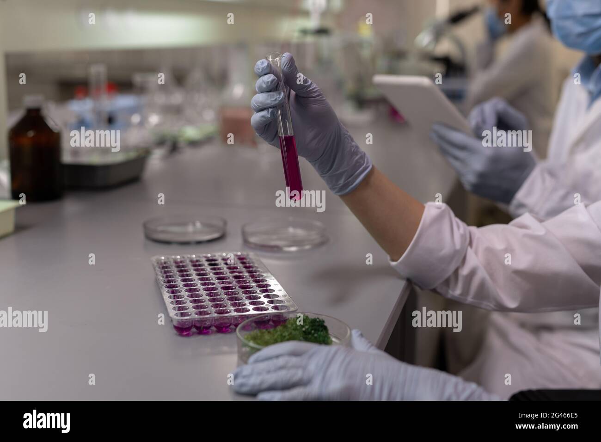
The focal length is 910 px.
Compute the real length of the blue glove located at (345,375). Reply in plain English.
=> Based on the photo, the length of the blue glove located at (345,375) is estimated at 0.205 m.
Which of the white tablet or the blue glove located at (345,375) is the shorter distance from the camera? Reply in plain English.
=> Checking the white tablet against the blue glove located at (345,375), the one with less depth is the blue glove.
